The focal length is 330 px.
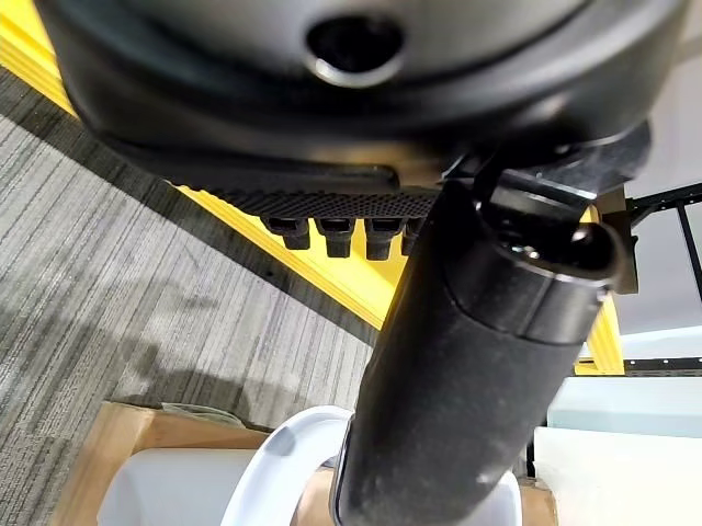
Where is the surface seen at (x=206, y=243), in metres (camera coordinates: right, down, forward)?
(-0.295, -0.064, 0.618)

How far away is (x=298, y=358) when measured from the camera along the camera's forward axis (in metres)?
0.750

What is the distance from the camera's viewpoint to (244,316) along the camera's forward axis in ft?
2.169

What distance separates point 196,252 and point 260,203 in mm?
580

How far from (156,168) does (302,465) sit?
0.185m

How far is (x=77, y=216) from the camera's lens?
18.97 inches

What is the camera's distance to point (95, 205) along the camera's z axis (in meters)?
0.500

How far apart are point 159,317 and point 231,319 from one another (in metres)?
0.126

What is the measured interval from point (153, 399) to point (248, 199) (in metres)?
0.570

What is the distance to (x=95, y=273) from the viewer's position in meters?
0.489

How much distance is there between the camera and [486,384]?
0.206ft

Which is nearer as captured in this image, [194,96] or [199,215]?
[194,96]

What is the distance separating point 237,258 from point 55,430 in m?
0.364

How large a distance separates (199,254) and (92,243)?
0.152 m

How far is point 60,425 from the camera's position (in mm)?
436

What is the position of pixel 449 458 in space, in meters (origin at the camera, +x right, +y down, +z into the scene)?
(0.018, 0.039, 0.073)

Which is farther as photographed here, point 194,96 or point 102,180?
point 102,180

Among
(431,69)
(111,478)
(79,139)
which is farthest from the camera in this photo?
(79,139)

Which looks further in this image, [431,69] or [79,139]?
[79,139]

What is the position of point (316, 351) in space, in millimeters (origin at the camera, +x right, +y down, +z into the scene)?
(-117, 174, 794)

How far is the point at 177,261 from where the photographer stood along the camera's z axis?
1.890 ft

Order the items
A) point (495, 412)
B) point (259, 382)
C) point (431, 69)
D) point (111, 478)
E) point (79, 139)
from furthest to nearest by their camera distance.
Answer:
point (259, 382) → point (79, 139) → point (111, 478) → point (495, 412) → point (431, 69)

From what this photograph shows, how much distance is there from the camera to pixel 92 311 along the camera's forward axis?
47.9 cm
